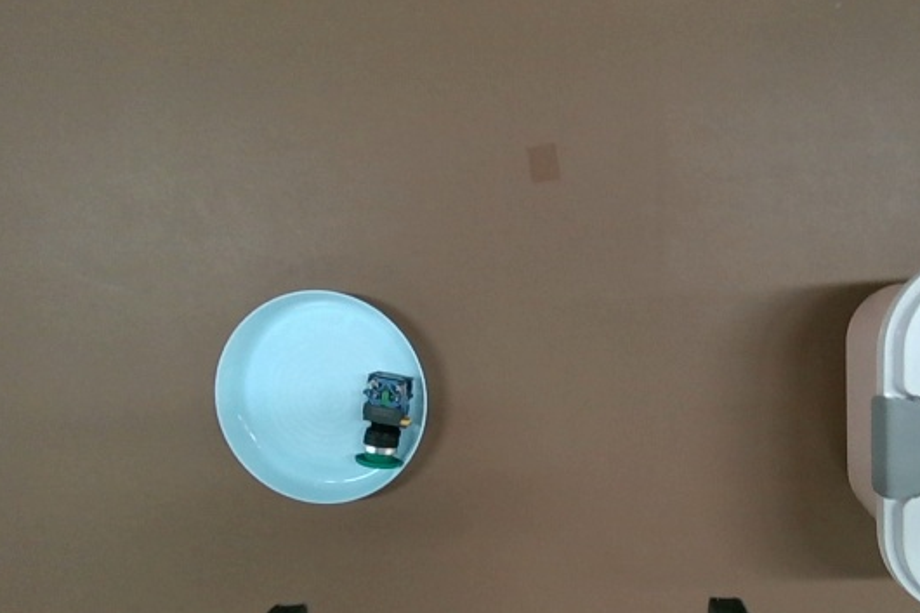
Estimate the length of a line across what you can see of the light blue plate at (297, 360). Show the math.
Physical size: about 18.2 cm
Edge pixels: (321, 292), (321, 502)
Size in pixels = 502 - 292 = 210 px
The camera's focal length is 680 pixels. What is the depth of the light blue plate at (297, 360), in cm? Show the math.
Depth = focal length * physical size / size in pixels = 680 * 18.2 / 210 = 58.9 cm
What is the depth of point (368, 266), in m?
0.573
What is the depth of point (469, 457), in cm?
58.9
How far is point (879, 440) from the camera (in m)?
0.422
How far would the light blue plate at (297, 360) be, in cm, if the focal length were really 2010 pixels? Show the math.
Depth = focal length * physical size / size in pixels = 2010 * 18.2 / 210 = 174.2 cm
